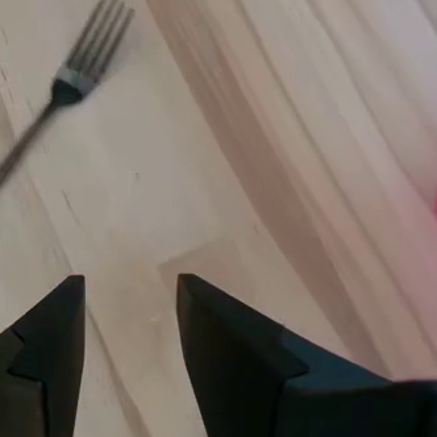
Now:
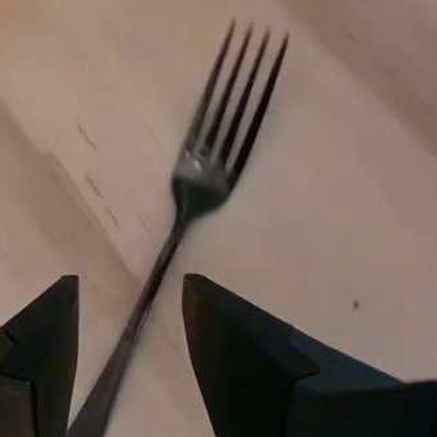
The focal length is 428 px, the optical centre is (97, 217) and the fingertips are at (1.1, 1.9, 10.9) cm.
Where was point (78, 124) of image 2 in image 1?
[2, 26]
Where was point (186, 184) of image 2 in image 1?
[61, 84]
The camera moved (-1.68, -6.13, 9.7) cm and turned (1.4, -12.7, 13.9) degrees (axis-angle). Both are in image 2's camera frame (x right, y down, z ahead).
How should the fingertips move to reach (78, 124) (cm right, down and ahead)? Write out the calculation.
In image 1: (2, 26)
Lens distortion: small
With the camera's turn undone = (2, 26) rotated by (-1.4, 12.7, -13.9) degrees = (58, 61)
Parallax in y = 61 - 124 = -63 px
Pixels from centre = 61 - 217 = -156 px
Depth = (focal length × move down - pixels from centre × move ahead) / parallax = (428 × (-6.13) - (-156) × 9.7) / (-63) = (-2623.64 - (-1513.2)) / (-63) = -1110.44 / (-63) = 17.6 cm
Right of the camera = (x - centre x) × depth / focal length = (78 - 97) × 17.6 / 428 = -0.8 cm
Down from the camera = (y - centre y) × depth / focal length = (124 - 217) × 17.6 / 428 = -3.8 cm
From the fingertips = (right, down, depth) - fingertips = (-0.8, -3.8, 17.6) - (1.1, 1.9, 10.9) = (-1.9, -5.7, 6.7) cm
Would the fingertips close on that exact spot? no
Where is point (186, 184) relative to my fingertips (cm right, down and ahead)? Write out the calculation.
In image 1: (61, 84)
Lens distortion: small
With the camera's turn undone = (61, 84) rotated by (-1.4, 12.7, -13.9) degrees = (126, 97)
Parallax in y = 97 - 184 = -87 px
Pixels from centre = 97 - 217 = -120 px
Depth = (focal length × move down - pixels from centre × move ahead) / parallax = (428 × (-6.13) - (-120) × 9.7) / (-87) = (-2623.64 - (-1164)) / (-87) = -1459.64 / (-87) = 16.8 cm
Right of the camera = (x - centre x) × depth / focal length = (186 - 97) × 16.8 / 428 = 3.5 cm
Down from the camera = (y - centre y) × depth / focal length = (184 - 217) × 16.8 / 428 = -1.3 cm
From the fingertips = (right, down, depth) - fingertips = (3.5, -1.3, 16.8) - (1.1, 1.9, 10.9) = (2.4, -3.2, 5.9) cm
Would the fingertips close on that exact spot? no
